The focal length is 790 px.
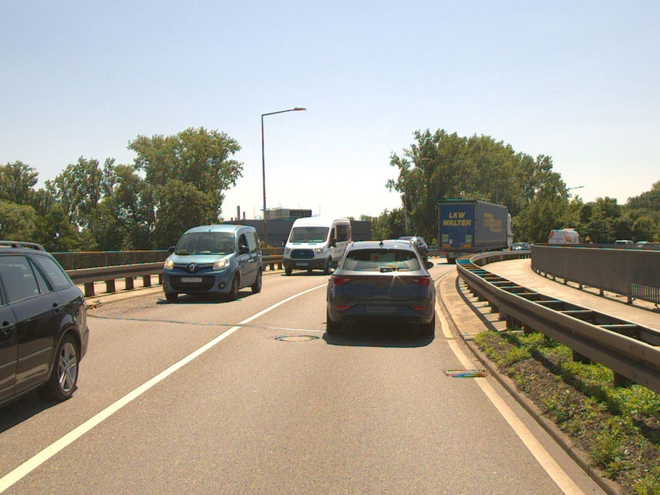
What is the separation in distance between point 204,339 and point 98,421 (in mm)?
5473

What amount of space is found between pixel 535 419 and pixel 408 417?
107 centimetres

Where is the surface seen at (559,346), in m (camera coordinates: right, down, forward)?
(2.70, 1.11, 9.31)

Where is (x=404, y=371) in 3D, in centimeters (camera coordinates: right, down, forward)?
(87, 140, 938)

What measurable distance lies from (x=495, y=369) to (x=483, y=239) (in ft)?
150

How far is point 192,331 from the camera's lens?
13.2 meters

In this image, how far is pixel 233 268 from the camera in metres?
19.2

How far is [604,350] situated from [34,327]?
15.8ft

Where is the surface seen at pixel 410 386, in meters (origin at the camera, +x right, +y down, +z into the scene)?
(0.85, 1.40, 8.41)

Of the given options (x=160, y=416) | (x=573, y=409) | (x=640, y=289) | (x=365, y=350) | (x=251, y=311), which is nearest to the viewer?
(x=573, y=409)

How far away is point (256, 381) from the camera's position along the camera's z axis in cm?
869

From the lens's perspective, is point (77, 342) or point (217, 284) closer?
point (77, 342)

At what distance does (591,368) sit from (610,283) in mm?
10237

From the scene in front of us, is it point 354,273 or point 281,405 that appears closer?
point 281,405

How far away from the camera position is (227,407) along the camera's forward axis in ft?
24.1

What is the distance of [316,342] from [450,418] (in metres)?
5.09

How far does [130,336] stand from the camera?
1248 centimetres

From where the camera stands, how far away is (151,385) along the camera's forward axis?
27.2ft

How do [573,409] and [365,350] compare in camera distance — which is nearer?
[573,409]

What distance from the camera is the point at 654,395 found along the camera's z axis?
5.77m

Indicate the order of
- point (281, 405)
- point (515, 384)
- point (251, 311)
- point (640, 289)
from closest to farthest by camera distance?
point (281, 405)
point (515, 384)
point (640, 289)
point (251, 311)

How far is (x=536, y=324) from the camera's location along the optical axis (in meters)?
9.11

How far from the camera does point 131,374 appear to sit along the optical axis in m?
9.14
